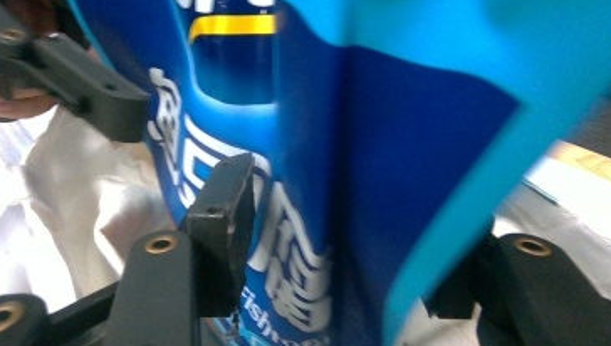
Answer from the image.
does the surface at [116, 190] sit further than 0.3 meters away from the lens
True or false?
Answer: false
does the surface at [172, 69] sit further than 0.072 meters away from the lens
True or false?
Answer: true
does the surface at [492, 242] sit further than 0.05 meters away from the lens
True or false?
Answer: true
does the surface at [163, 83] sit further than 0.28 meters away from the lens
True or false?
Answer: false
